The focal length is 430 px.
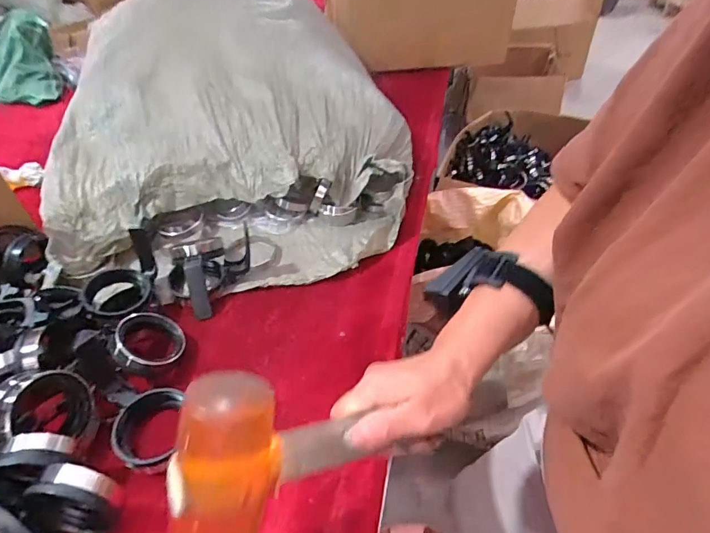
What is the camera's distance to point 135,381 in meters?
0.42

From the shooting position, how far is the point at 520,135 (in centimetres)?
171.6

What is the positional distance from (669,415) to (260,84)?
0.77 metres

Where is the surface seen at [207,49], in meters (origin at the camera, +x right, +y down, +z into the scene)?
(-0.296, -0.433, 0.811)

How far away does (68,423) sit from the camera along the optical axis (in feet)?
1.41

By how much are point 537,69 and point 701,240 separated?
2.75 meters

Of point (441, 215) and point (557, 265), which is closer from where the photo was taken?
point (557, 265)

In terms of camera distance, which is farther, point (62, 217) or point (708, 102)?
point (62, 217)

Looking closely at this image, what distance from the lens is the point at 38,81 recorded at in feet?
3.85

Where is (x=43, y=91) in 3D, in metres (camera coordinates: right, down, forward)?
(-0.930, -0.524, 1.183)

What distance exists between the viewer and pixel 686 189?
0.21 m

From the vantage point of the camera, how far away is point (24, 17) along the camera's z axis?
1.22 metres

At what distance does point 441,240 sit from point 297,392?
0.65m

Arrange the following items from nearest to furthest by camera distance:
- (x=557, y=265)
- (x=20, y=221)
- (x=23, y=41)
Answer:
(x=557, y=265) → (x=20, y=221) → (x=23, y=41)

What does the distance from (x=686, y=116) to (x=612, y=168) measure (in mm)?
41

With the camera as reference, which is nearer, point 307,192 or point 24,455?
point 24,455

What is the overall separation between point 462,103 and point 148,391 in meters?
2.03

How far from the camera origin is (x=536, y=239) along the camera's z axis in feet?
1.13

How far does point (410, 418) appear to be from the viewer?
0.30 m

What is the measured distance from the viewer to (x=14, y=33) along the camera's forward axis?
3.772ft

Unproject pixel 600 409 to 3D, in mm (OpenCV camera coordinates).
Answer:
(121, 71, 227)

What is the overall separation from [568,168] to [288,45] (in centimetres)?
75.3

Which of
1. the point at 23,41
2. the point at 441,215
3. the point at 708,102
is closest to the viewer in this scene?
the point at 708,102
